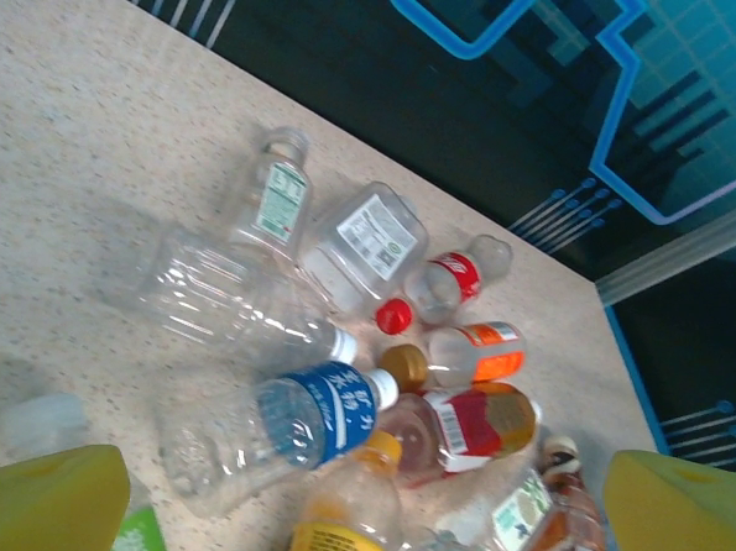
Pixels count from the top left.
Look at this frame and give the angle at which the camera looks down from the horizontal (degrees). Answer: 38°.
